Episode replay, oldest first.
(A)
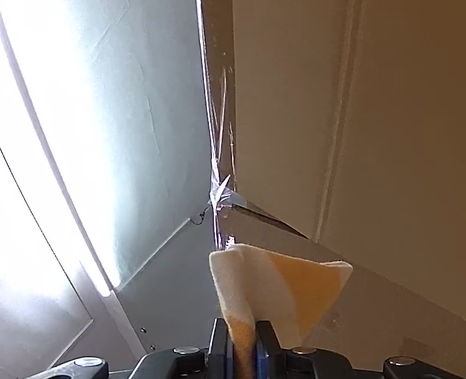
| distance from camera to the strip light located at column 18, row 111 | 89.9 centimeters |
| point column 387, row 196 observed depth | 45.4 centimeters |
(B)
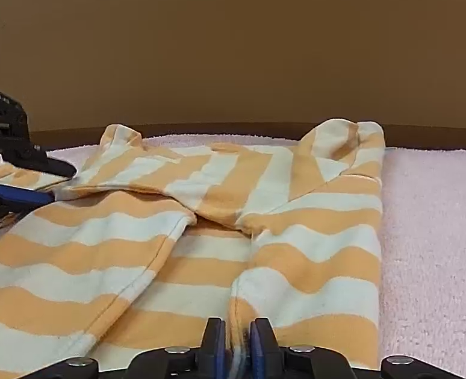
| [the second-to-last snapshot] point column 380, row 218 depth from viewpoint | 48.2 centimeters |
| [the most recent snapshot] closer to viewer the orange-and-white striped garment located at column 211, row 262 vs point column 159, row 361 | point column 159, row 361 |
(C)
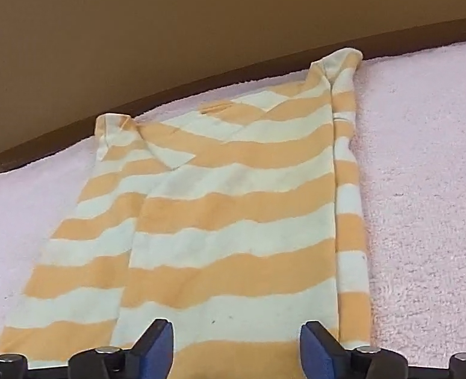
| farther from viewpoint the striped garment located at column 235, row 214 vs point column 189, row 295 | the striped garment located at column 235, row 214 |
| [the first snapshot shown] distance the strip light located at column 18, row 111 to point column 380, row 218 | 78.7 centimeters |
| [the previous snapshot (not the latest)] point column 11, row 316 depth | 17.9 centimeters |
